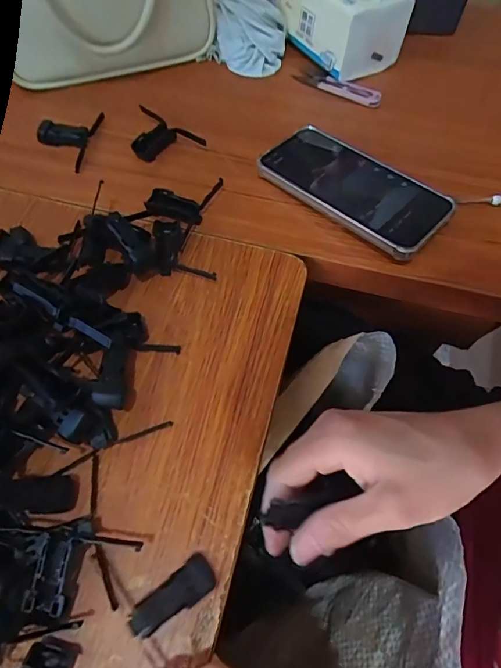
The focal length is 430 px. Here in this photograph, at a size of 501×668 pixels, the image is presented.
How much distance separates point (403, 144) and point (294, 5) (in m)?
0.21

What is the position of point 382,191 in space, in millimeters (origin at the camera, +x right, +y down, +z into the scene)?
(115, -123, 369)

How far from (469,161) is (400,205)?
4.83 inches

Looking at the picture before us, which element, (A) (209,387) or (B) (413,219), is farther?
(B) (413,219)

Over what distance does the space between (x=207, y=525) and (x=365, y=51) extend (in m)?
0.49

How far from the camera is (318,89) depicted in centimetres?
47.5

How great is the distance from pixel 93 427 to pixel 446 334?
0.34 metres

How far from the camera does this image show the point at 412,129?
0.44 m

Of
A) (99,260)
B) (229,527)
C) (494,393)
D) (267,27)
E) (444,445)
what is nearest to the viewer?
(444,445)

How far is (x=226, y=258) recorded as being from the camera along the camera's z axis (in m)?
0.35

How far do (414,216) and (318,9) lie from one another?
0.907 ft

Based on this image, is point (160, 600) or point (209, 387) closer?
point (160, 600)

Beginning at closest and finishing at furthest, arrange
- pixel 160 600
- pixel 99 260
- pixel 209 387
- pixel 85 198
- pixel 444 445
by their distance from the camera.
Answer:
pixel 444 445 < pixel 160 600 < pixel 209 387 < pixel 99 260 < pixel 85 198

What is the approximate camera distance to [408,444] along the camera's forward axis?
0.657 ft

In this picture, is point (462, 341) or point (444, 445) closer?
point (444, 445)

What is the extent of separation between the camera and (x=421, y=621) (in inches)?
11.40

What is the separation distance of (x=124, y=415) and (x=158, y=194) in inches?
7.75

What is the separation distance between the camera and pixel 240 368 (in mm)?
304

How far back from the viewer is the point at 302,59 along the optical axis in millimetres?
496

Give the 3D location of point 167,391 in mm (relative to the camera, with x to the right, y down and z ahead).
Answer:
(-57, 39, 294)

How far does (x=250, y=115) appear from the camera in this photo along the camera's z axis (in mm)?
450

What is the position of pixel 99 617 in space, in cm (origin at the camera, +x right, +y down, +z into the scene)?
(-8.2, 15.4, 23.1)

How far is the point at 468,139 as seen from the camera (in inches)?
17.17
